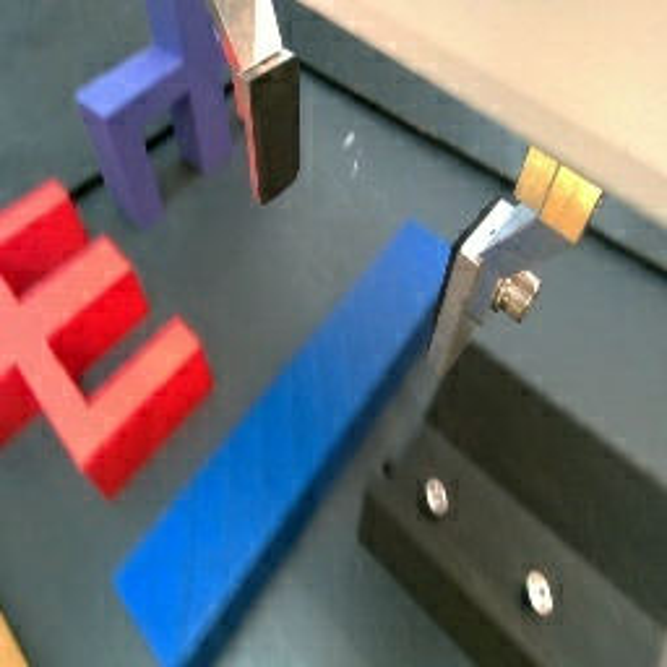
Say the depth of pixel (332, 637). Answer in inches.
That's 6.8 in.

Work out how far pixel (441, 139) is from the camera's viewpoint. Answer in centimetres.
Maybe 33.1 cm.

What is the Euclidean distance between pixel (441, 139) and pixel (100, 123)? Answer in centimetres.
approx 24.7 cm

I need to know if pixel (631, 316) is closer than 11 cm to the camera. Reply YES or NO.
NO.

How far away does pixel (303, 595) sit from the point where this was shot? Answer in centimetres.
It's about 18.0 cm away.

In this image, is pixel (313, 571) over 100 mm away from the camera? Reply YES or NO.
YES.

